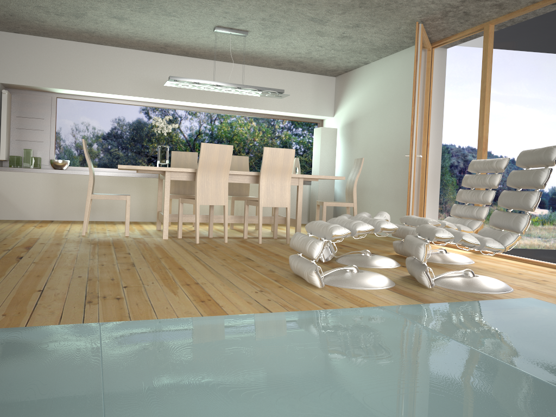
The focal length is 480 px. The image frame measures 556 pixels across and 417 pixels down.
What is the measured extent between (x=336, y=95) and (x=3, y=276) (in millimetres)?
6036

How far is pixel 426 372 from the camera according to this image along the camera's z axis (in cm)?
170

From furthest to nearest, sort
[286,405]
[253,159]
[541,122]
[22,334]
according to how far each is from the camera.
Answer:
[253,159], [541,122], [22,334], [286,405]

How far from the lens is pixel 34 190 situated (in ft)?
21.2

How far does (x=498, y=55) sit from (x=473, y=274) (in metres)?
2.74

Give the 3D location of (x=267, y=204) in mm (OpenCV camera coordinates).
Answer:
(-112, 116, 5110)

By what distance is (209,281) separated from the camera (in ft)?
10.0

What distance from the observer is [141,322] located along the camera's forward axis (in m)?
2.13

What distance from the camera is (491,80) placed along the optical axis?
504 cm

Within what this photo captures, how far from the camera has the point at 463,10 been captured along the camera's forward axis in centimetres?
480

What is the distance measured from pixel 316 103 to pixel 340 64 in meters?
0.93

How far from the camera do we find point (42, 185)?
6.48 meters

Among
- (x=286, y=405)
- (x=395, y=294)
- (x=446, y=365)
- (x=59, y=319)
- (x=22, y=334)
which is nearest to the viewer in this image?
(x=286, y=405)

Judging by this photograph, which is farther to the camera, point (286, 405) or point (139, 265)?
point (139, 265)

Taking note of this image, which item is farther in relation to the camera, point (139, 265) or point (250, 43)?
point (250, 43)

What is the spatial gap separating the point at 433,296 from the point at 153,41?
5.07 metres

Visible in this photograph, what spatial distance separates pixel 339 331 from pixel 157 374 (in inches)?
34.2

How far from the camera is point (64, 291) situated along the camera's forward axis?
2623 mm

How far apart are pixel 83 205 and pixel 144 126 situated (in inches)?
59.7

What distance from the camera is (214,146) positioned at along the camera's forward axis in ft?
16.0

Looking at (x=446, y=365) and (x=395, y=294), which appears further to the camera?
(x=395, y=294)

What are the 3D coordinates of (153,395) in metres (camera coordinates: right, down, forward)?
(-0.37, 0.60, 1.43)

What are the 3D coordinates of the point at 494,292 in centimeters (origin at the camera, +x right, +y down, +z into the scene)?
(139, 63, 309)
